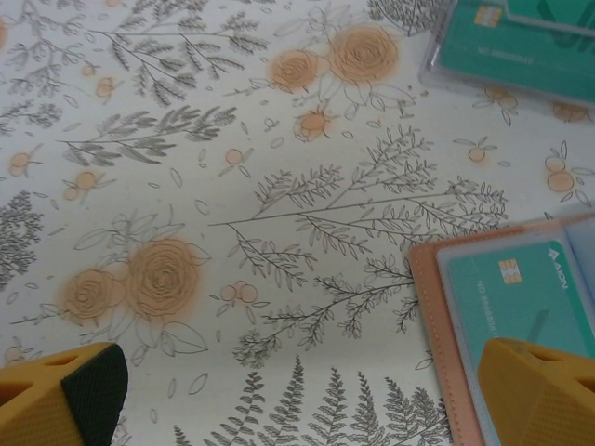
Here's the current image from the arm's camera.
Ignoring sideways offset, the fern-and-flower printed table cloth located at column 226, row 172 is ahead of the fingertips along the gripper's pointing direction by 129 mm.
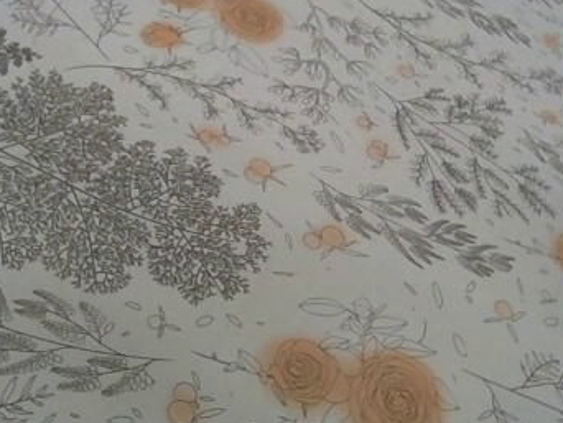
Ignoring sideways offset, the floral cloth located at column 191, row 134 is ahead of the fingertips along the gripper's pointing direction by 224 mm.
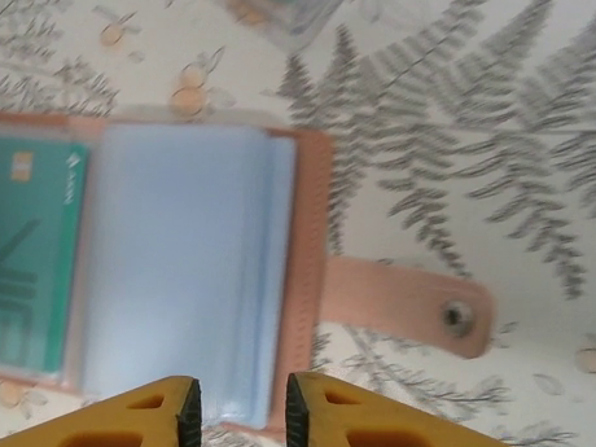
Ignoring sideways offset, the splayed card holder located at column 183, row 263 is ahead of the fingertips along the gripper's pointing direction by 89 mm.
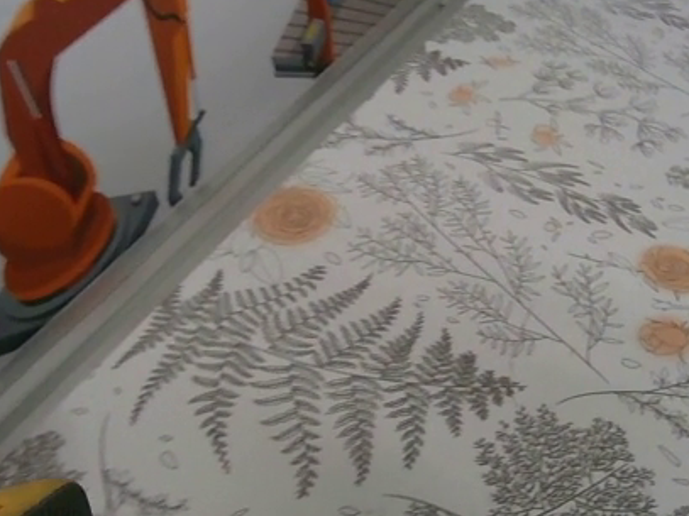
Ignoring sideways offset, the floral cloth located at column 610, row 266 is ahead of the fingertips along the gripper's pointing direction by 197 mm.
